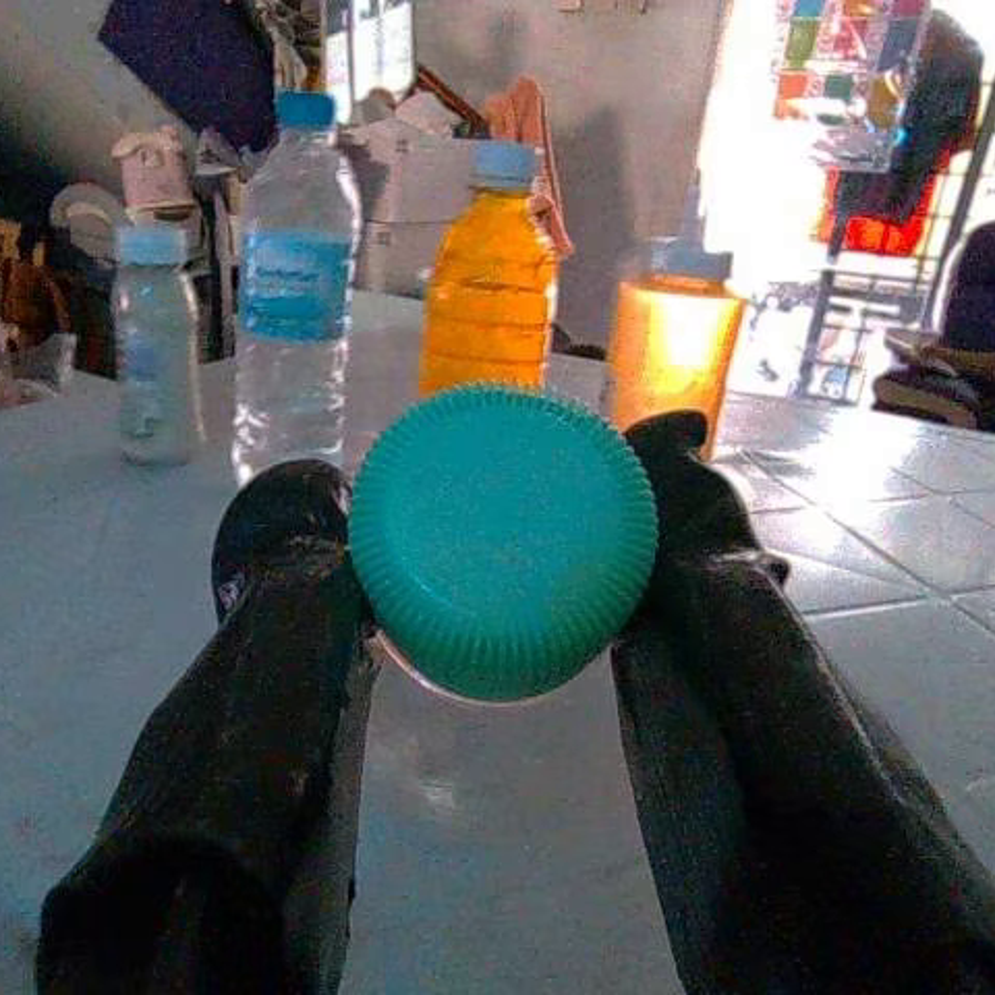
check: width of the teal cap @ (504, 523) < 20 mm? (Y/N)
N
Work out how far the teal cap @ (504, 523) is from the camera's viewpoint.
~3.3 in
